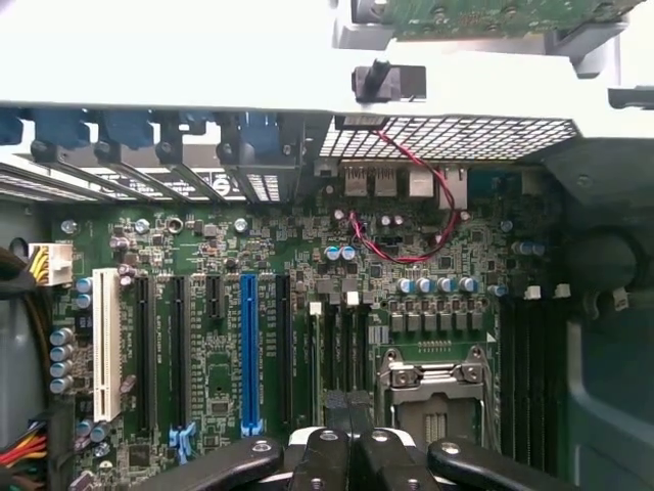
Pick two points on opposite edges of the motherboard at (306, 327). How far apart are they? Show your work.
Real size ≈ 27.4 cm
Opposite edges: (56, 350), (499, 311)
Size in the image = sqrt((499 - 56)^2 + (350 - 311)^2) = 445 px
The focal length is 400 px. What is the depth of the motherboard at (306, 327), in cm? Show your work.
Depth = focal length * real size / size in the image = 400 * 27.4 / 445 = 24.6 cm
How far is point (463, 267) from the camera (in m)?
0.265
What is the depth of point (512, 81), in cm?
10.8
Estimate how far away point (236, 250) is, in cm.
25.0
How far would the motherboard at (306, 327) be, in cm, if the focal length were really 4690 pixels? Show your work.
Depth = focal length * real size / size in the image = 4690 * 27.4 / 445 = 288.8 cm
